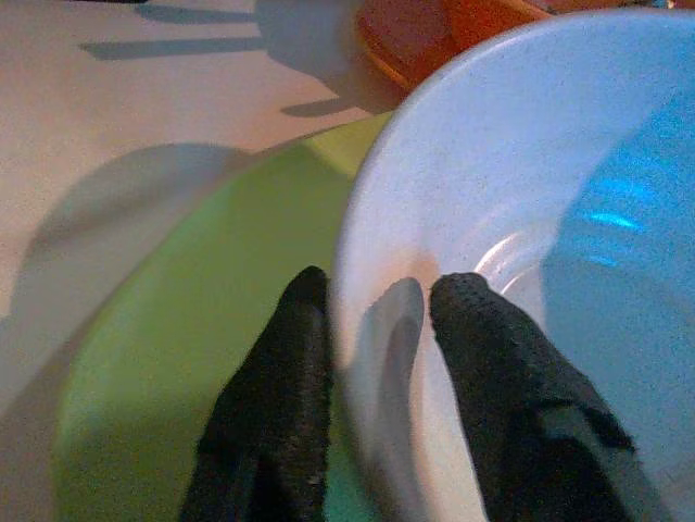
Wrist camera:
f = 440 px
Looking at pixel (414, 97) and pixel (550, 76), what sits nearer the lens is pixel (414, 97).
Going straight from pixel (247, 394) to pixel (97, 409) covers 6.8 centimeters.
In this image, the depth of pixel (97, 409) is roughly 11.0 centimeters.
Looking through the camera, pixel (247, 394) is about 6.5 centimeters away.
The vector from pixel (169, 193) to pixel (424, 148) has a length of 12.7 centimeters.
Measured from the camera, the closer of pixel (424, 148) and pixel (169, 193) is pixel (424, 148).
